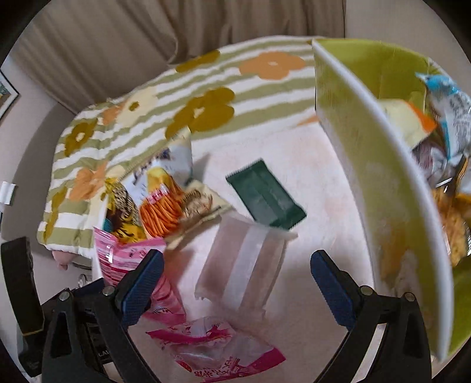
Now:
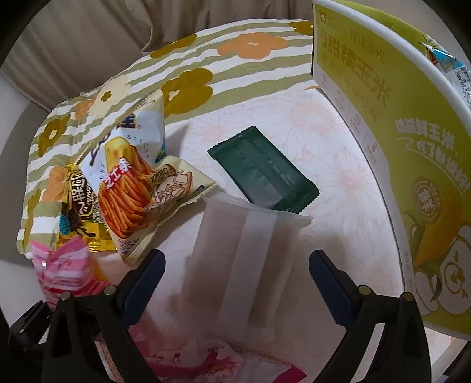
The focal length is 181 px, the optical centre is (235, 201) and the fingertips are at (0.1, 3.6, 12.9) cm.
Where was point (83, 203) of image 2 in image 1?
[125, 210]
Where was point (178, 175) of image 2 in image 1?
[202, 197]
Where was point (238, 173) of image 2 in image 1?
[246, 197]
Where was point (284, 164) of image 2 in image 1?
[281, 193]
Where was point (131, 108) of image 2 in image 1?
[165, 139]
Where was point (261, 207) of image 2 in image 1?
[261, 223]
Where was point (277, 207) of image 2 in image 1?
[272, 224]
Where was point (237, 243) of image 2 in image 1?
[239, 248]
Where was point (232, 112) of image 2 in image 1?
[245, 145]
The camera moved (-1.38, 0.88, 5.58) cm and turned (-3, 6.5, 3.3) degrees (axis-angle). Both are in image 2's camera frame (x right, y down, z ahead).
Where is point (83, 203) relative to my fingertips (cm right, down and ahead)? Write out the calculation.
Match in image 1: (125, 210)
Lens distortion: too large to triangulate
Depth ≈ 14.0 cm
Right of the camera ≈ -16.0 cm
Down from the camera ≈ 0.2 cm
From the fingertips = (right, down, depth) - fingertips = (-16.0, 0.2, 14.0) - (0.1, 3.6, 12.9) = (-16.1, -3.4, 1.1) cm
Would the fingertips close on that exact spot? no
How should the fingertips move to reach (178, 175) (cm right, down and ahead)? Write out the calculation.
Match in image 1: (202, 197)
Lens distortion: small
Without the rotation = (202, 197) rotated by (3, -6.5, -3.3) degrees = (180, 190)
Parallax in y = 190 - 175 = 15 px
Pixels from centre = 190 - 201 = -11 px
Depth = (focal length · move down - pixels from centre · move ahead) / parallax = (181 · 0.88 - (-11) · 5.58) / 15 = (159.28 - (-61.38)) / 15 = 220.66 / 15 = 14.7 cm
Right of the camera ≈ -4.8 cm
Down from the camera ≈ -2.2 cm
From the fingertips = (right, down, depth) - fingertips = (-4.8, -2.2, 14.7) - (0.1, 3.6, 12.9) = (-4.9, -5.8, 1.8) cm
Would the fingertips close on that exact spot? no
